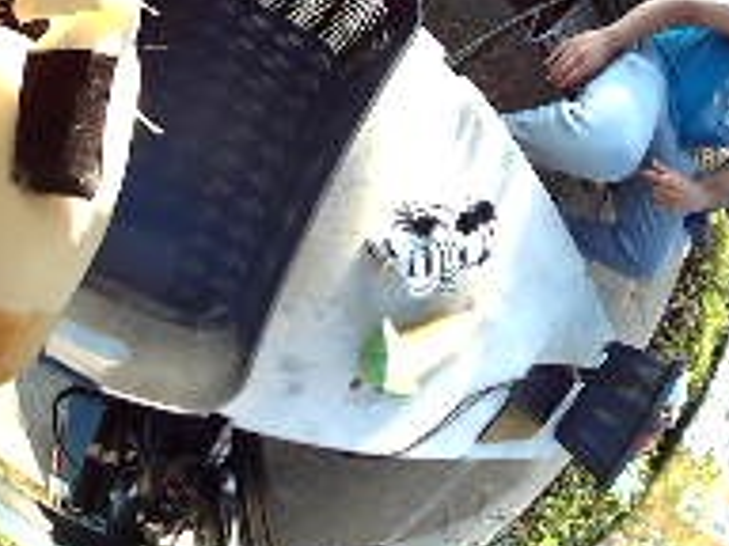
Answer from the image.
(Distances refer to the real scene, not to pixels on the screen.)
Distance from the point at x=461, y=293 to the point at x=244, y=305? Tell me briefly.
The distance is about 12.8 inches.
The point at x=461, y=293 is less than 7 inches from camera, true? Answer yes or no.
No.
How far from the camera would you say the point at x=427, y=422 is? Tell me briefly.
It's roughly 20.5 inches from the lens.
